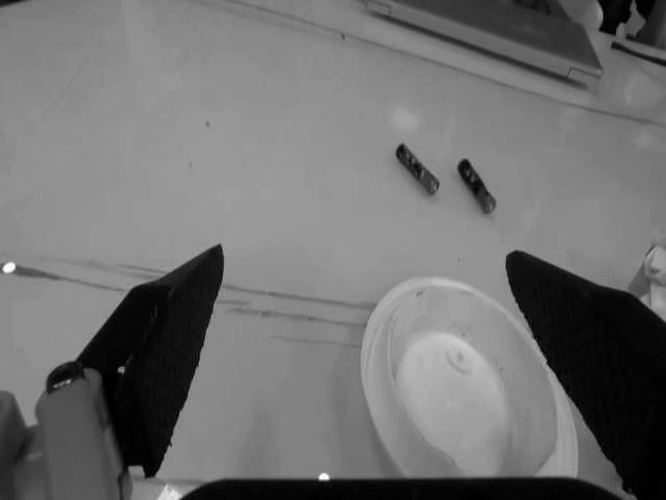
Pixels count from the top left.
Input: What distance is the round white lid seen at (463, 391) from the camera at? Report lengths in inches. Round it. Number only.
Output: 6
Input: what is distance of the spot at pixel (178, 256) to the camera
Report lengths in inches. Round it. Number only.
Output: 8
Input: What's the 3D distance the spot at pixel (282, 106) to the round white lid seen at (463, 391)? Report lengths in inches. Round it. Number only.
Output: 9
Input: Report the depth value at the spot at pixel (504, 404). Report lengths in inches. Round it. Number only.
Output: 6
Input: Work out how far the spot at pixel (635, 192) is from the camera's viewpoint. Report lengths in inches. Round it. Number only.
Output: 12
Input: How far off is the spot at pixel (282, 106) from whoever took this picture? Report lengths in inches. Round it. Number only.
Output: 12
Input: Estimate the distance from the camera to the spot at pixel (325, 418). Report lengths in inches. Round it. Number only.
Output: 6
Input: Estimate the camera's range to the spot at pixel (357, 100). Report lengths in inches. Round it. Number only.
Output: 13
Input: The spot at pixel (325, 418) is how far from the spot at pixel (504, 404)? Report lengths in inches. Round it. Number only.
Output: 3
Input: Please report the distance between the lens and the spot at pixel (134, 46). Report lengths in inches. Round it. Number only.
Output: 13
